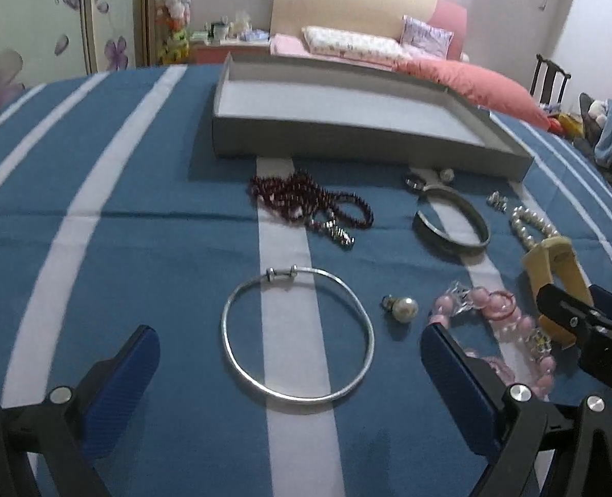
From where the picture was taken, pixel 87,300 is about 5.1 inches away.
From the lens, pixel 397,336 is about 5.8 inches away.
The depth at pixel 318,353 is 5.4 inches.
The range from the camera to pixel 518,100 is 42.5 inches.
Measured in 3D, the distance from pixel 87,300 to pixel 465,165 is 12.2 inches.
